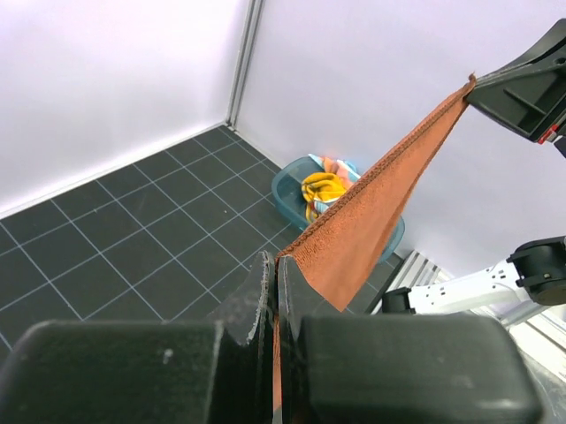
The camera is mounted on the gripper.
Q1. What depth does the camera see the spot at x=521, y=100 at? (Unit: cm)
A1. 30.9 centimeters, roughly.

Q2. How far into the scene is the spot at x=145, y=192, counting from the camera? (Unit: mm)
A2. About 871 millimeters from the camera.

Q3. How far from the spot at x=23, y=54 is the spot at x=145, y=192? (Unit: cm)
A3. 37.0 centimeters or so.

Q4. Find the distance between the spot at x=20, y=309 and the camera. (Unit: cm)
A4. Its depth is about 61.9 centimeters.

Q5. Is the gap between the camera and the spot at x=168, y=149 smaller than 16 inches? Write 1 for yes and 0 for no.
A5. 0

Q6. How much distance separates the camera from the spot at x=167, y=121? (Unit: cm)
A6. The depth is 96.6 centimeters.

